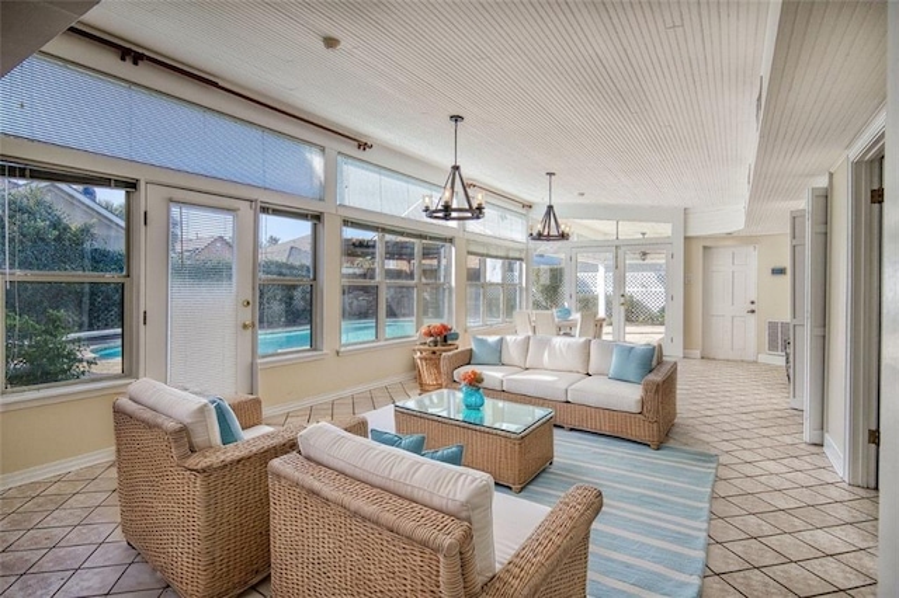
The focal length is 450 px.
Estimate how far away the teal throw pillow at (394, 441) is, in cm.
171.5
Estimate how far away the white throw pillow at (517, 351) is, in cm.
457.0
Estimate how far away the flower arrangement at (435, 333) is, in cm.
534.4
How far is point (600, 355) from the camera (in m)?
4.086
